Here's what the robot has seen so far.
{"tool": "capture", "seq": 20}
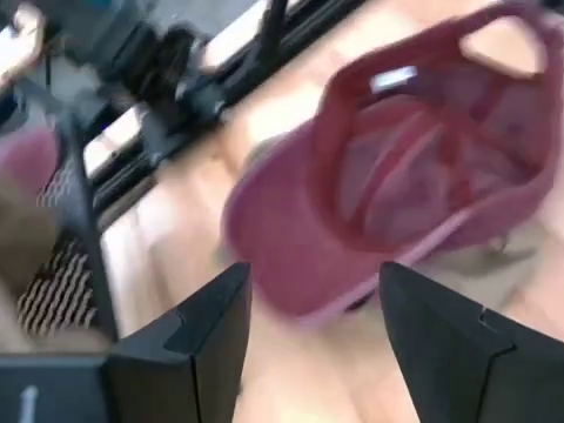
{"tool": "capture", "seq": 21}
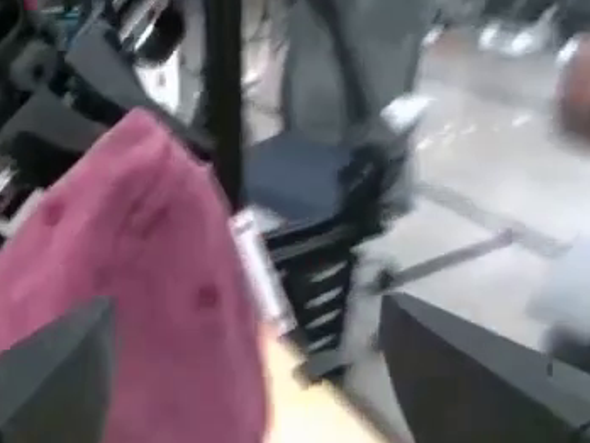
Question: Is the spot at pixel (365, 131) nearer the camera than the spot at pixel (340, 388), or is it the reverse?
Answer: From the camera's viewpoint, the closer of the spot at pixel (365, 131) and the spot at pixel (340, 388) is the spot at pixel (340, 388).

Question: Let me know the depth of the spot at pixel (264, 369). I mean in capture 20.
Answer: Seen from the camera, the spot at pixel (264, 369) lies at a depth of 31.6 cm.

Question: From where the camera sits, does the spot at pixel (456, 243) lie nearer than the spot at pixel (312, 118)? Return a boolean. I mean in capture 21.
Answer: false

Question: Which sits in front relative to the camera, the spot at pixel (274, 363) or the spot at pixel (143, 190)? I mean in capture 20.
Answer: Looking at the spot at pixel (274, 363) and the spot at pixel (143, 190), what sits nearer the lens is the spot at pixel (274, 363).

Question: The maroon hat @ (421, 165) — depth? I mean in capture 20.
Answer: The depth of the maroon hat @ (421, 165) is 27.9 cm.

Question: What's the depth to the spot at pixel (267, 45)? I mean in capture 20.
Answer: The camera sees the spot at pixel (267, 45) at a depth of 47.5 cm.

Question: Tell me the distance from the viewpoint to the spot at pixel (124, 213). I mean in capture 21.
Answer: The camera is separated from the spot at pixel (124, 213) by 15.5 cm.

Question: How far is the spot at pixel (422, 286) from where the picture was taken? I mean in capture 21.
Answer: The scene depth at the spot at pixel (422, 286) is 221.5 cm.

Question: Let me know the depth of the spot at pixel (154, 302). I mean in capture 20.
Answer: The camera sees the spot at pixel (154, 302) at a depth of 41.4 cm.

